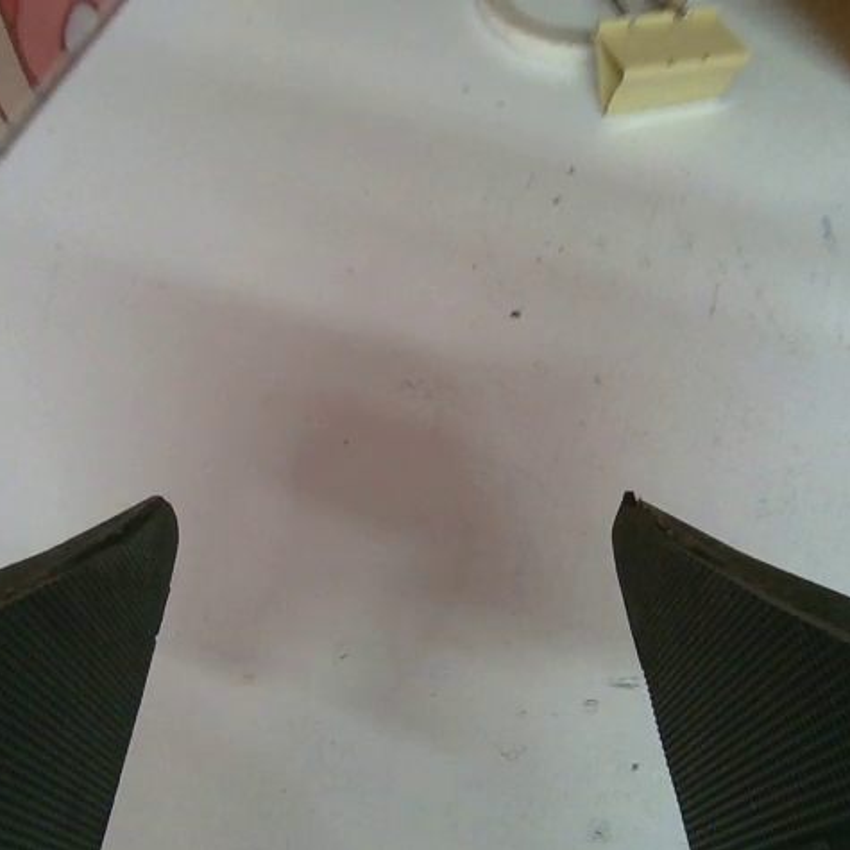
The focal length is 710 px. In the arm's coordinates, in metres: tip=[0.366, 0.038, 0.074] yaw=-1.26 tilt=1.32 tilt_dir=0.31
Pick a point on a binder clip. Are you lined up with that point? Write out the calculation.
Binder clip: at (673, 54)
Spot straight below the gripper: (391, 582)
Error right in the picture ≈ 0.105 m
Error up in the picture ≈ 0.194 m
Picture right, in the arm's axes = (cos(yaw), sin(yaw)) = (cos(-1.26), sin(-1.26)) = (0.306, -0.952)
Picture up, in the arm's axes = (-sin(yaw), cos(yaw)) = (0.952, 0.306)
Move = error right × picture right + error up × picture up = 0.105 × (0.306, -0.952) + 0.194 × (0.952, 0.306) = (0.217, -0.041) m
New position = tip + move = (0.366, 0.038) + (0.217, -0.041) = (0.583, -0.003) m
Distance to move = √(0.217² + (-0.041)²) = 0.221 m
Lined up (within 0.02 m)? 0.221 ≥ 0.02, so no
